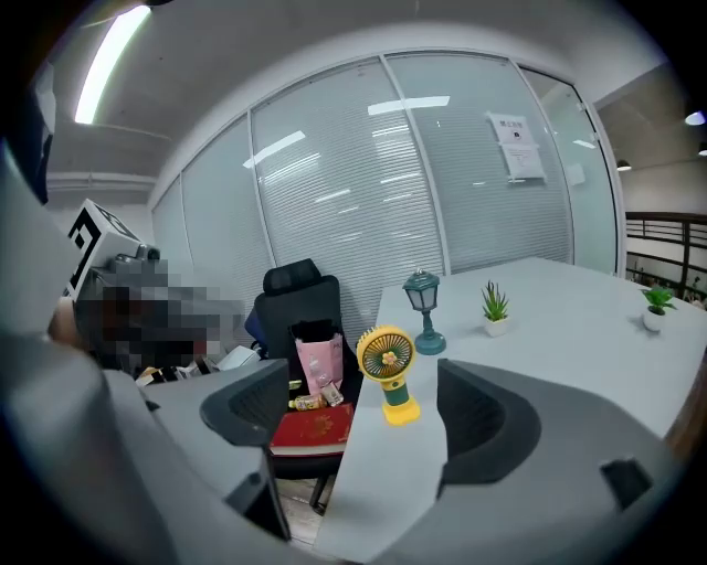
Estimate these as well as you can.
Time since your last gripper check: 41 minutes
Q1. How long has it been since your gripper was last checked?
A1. 41 minutes

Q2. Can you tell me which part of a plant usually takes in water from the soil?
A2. The roots

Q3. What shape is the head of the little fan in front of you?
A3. Round

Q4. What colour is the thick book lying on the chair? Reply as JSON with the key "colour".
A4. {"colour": "red"}

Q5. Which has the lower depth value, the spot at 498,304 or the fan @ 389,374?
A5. fan @ 389,374

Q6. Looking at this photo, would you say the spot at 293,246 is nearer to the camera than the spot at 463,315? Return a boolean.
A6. false

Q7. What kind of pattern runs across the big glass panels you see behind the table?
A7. Thin horizontal lines

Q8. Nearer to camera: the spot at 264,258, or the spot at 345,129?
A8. spot at 345,129

